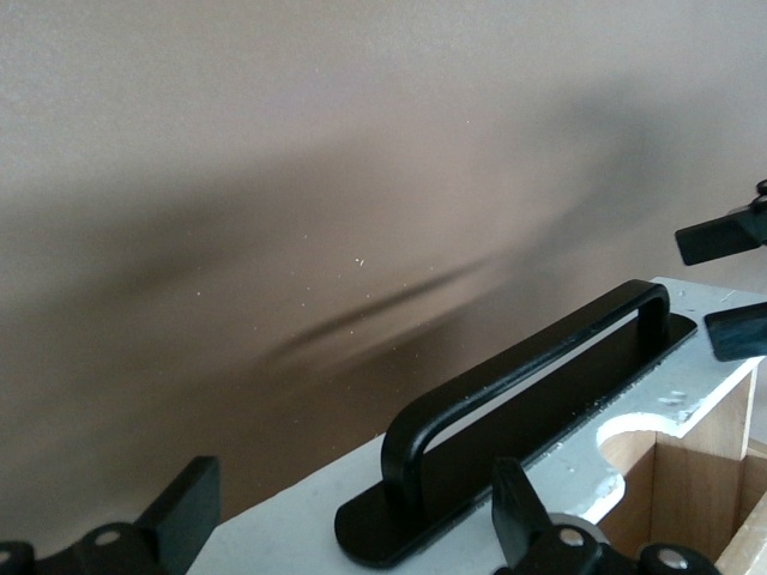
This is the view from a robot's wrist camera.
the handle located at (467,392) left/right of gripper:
right
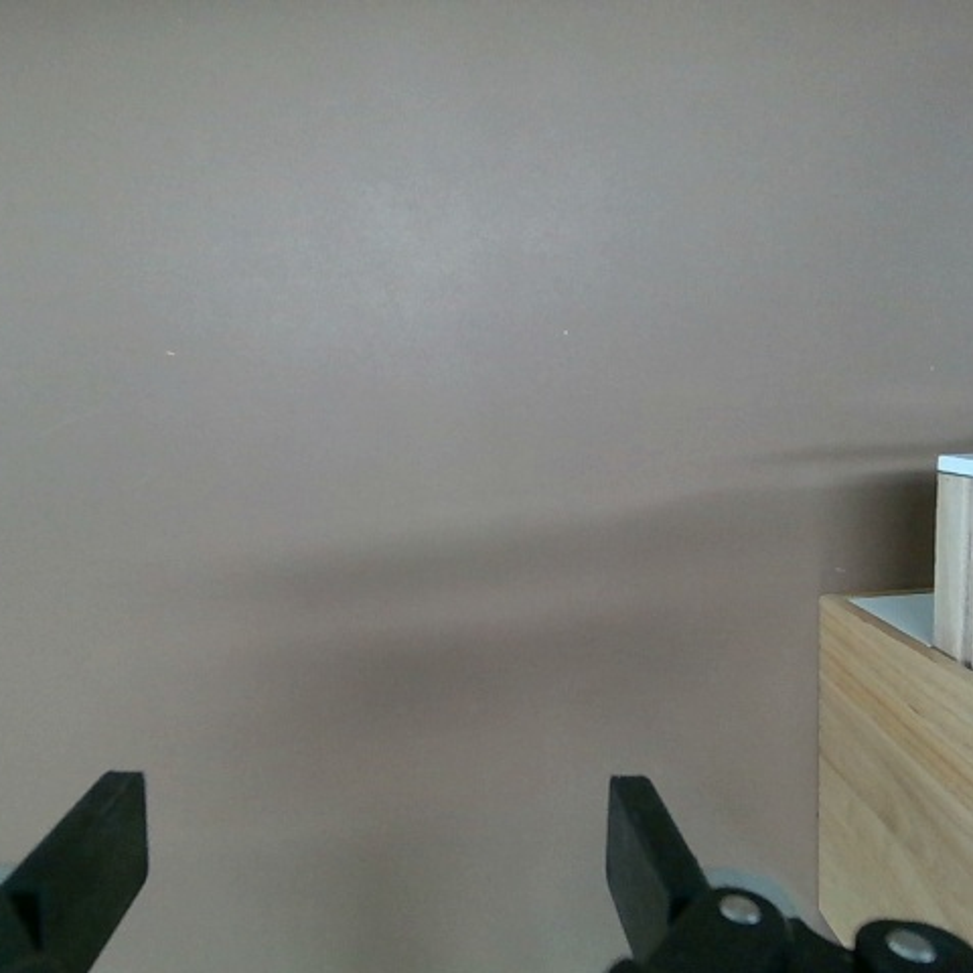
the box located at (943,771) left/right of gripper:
right
